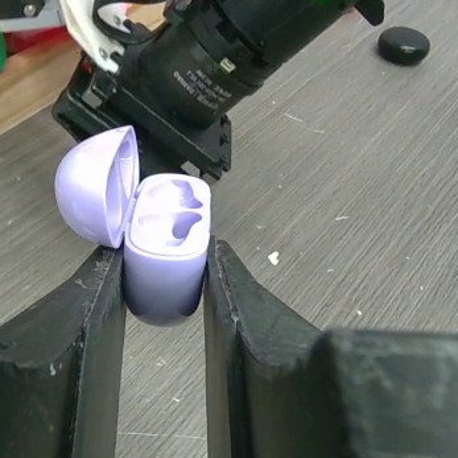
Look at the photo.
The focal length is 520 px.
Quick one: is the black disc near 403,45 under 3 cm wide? no
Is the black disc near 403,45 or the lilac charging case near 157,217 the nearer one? lilac charging case
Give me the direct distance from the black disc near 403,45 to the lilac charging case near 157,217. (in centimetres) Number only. 46.1
